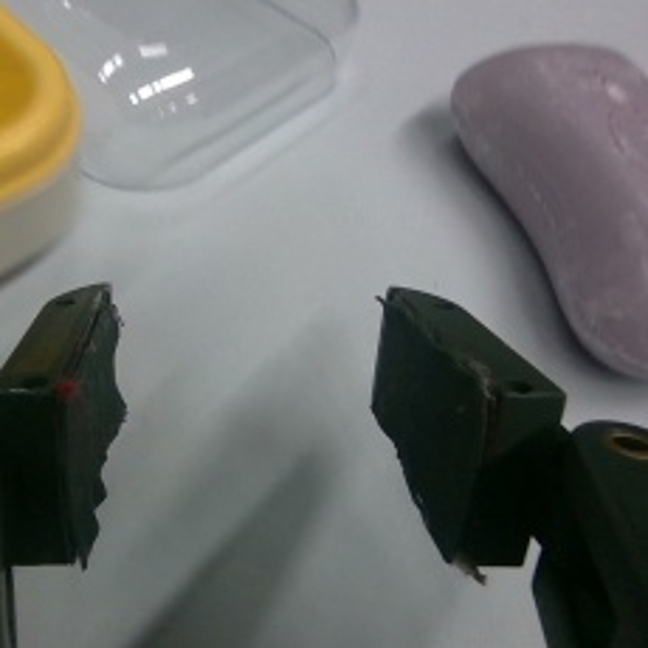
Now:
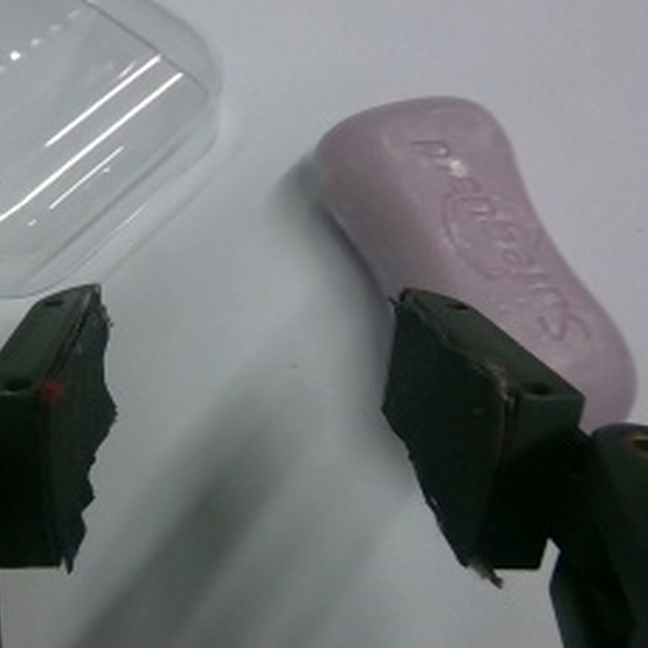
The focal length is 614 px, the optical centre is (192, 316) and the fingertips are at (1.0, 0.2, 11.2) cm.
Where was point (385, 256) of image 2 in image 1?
[541, 173]
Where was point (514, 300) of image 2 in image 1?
out of view
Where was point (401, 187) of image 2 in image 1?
[561, 105]
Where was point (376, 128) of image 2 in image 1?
[527, 55]
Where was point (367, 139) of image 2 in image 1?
[519, 64]
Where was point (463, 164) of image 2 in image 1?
[620, 91]
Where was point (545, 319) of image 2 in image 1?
out of view
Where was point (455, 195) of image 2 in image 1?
[617, 115]
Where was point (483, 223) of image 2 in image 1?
out of view
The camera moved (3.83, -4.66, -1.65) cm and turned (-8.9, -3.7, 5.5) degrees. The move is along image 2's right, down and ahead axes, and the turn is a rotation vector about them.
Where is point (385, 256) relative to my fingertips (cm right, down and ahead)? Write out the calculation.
Same point in image 1: (541, 173)
Lens distortion: small
With the camera's turn undone = (541, 173) rotated by (8.9, 3.7, -5.5) degrees = (595, 21)
Parallax in y = 21 - 256 = -235 px
Pixels from centre = 21 - 316 = -295 px
Depth = (focal length * move down - pixels from centre * move ahead) / parallax = (614 * (-4.66) - (-295) * (-1.65)) / (-235) = (-2861.24 - 486.75) / (-235) = -3347.99 / (-235) = 14.2 cm
Right of the camera = (x - centre x) * depth / focal length = (385 - 192) * 14.2 / 614 = 4.5 cm
Down from the camera = (y - centre y) * depth / focal length = (256 - 316) * 14.2 / 614 = -1.4 cm
Offset = (right, down, depth) - fingertips = (4.5, -1.4, 14.2) - (1.0, 0.2, 11.2) = (3.5, -1.6, 3.0) cm
Between the fingers? no
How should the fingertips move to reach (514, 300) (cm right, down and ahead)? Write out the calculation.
Same point in image 1: out of view, so can't triangulate
Depth: about 12.6 cm
Right of the camera = (x - centre x) * depth / focal length = (514 - 192) * 12.6 / 614 = 6.6 cm
Down from the camera = (y - centre y) * depth / focal length = (300 - 316) * 12.6 / 614 = -0.3 cm
Offset = (right, down, depth) - fingertips = (6.6, -0.3, 12.6) - (1.0, 0.2, 11.2) = (5.6, -0.5, 1.4) cm
Between the fingers? no
